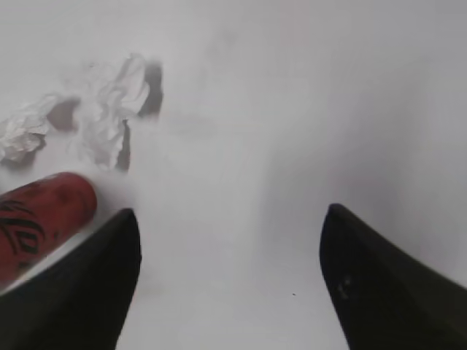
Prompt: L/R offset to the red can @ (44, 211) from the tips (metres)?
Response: 0.127 left

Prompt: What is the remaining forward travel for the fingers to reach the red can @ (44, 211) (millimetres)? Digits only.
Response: 117

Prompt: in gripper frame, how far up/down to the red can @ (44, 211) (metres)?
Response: 0.062 down

